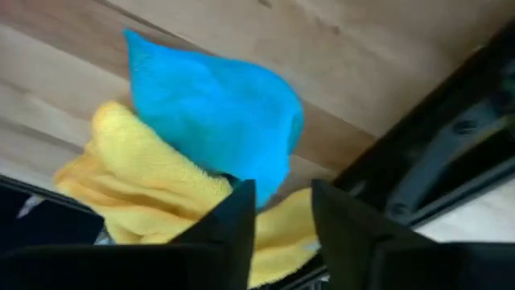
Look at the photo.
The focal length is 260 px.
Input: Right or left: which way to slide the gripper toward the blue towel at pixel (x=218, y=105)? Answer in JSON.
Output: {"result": "left"}
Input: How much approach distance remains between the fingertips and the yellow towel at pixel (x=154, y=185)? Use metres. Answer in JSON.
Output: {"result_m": 0.057}
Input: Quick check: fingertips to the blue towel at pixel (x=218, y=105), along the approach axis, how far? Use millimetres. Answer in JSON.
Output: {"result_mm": 66}
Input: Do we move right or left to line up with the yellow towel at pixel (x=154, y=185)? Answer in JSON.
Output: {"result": "left"}
